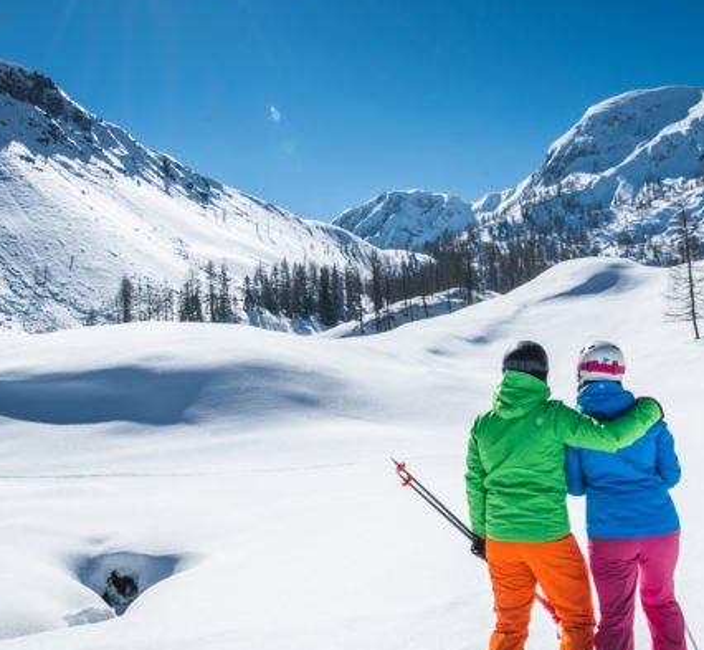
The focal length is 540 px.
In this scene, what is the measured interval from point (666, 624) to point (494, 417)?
1.58 m

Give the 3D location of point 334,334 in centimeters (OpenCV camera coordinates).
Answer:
(-245, 135, 7586)

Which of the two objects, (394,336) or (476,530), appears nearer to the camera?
(476,530)

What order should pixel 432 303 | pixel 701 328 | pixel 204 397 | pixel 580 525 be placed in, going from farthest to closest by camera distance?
pixel 432 303
pixel 701 328
pixel 204 397
pixel 580 525

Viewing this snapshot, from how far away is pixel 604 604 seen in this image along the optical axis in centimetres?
347

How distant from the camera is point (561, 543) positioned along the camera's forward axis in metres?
3.44

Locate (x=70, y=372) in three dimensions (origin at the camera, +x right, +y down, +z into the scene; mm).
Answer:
(-11189, 1886, 21392)

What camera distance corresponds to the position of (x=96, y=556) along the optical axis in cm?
947

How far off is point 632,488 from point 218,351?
22.0 m

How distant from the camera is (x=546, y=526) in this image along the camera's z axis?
344 cm

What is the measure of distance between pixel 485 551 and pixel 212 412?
17568mm

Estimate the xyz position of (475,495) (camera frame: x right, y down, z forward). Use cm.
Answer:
(85, 117, 377)

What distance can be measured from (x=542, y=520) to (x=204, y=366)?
2045 centimetres

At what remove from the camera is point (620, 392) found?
3512 mm

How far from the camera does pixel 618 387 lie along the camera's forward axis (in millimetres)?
3526

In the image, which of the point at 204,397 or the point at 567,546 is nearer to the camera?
the point at 567,546

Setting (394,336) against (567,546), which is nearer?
(567,546)

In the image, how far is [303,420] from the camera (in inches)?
799

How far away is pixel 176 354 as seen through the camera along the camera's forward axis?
2324 centimetres

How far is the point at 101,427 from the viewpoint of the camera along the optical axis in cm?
1882

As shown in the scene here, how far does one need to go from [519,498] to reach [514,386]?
2.36 ft

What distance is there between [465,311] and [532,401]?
45.9 meters

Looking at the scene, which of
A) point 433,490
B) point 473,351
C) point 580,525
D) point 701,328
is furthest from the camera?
point 473,351
